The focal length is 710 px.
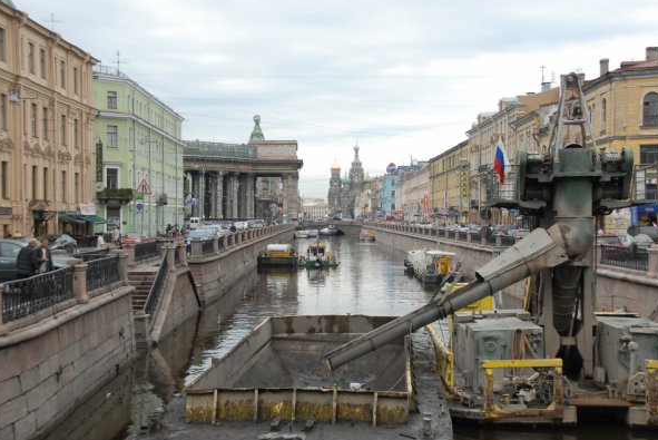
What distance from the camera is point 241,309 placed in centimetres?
3693

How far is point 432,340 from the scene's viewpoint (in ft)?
67.1

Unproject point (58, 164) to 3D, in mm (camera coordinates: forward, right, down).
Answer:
(41186, -15669, -3223)

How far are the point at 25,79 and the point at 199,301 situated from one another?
14389 mm

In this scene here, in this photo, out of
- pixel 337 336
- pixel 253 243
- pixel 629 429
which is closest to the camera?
pixel 629 429

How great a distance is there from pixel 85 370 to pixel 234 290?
27.7 m

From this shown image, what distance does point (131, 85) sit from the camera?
2280 inches

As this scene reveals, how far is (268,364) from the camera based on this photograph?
18356 mm

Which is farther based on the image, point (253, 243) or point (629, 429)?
point (253, 243)

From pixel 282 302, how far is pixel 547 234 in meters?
26.7

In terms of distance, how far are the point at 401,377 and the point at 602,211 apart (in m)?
6.00

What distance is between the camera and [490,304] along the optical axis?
1996 cm

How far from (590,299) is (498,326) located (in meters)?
2.33

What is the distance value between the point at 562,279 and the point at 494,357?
2450 millimetres

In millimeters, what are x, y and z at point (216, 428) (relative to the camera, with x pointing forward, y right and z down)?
(11364, -1796, 3326)

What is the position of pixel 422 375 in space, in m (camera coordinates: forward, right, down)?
(16.07, 2.11, 3.52)

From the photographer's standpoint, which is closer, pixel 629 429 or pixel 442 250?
pixel 629 429

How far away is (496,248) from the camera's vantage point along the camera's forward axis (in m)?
40.8

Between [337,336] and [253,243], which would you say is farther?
[253,243]

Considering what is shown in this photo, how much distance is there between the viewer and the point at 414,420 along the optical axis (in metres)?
11.7

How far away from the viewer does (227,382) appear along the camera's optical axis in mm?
14513

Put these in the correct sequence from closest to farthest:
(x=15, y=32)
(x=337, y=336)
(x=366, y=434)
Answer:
(x=366, y=434) → (x=337, y=336) → (x=15, y=32)

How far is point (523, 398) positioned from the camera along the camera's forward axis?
1388cm
